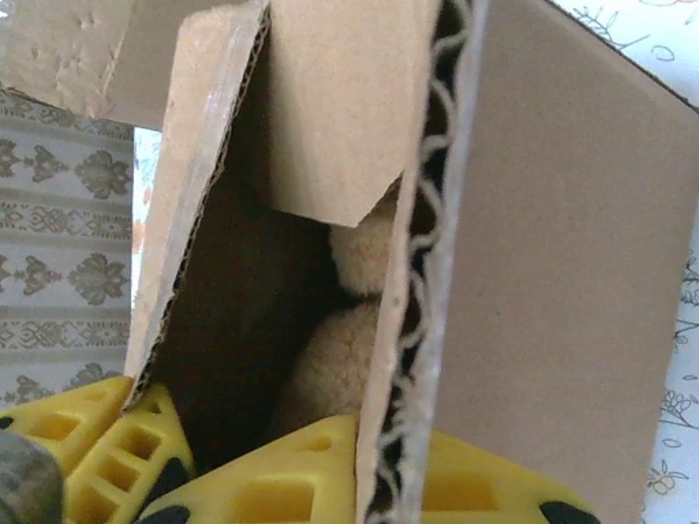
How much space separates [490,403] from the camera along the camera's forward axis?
0.447ft

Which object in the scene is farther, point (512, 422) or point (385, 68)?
point (512, 422)

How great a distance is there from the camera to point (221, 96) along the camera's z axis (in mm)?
157

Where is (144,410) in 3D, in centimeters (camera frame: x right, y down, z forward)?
(-6.0, 4.3, 15.8)

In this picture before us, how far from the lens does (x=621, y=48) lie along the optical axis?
23.5cm

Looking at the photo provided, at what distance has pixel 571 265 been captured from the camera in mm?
151

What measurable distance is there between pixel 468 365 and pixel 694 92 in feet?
0.56

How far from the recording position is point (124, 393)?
16.0 cm

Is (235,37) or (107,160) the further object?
(107,160)

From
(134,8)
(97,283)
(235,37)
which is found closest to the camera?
(235,37)

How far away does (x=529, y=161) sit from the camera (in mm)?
132

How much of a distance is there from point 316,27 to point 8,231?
648 mm

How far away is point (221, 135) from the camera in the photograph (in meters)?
0.15

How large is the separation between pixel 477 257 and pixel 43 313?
665 mm

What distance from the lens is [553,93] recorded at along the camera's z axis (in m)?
0.13

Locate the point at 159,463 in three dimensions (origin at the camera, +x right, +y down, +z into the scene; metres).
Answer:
(-0.050, 0.053, 0.142)

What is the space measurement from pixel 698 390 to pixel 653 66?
0.449ft

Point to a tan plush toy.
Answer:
[335,352]
